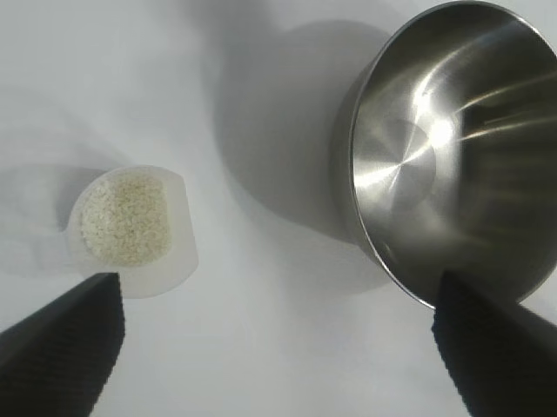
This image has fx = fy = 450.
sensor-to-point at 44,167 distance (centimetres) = 29.2
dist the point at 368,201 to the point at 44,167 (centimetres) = 23.6
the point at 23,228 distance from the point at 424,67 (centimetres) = 30.2
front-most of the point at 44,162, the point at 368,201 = point at 44,162
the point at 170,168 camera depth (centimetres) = 32.3
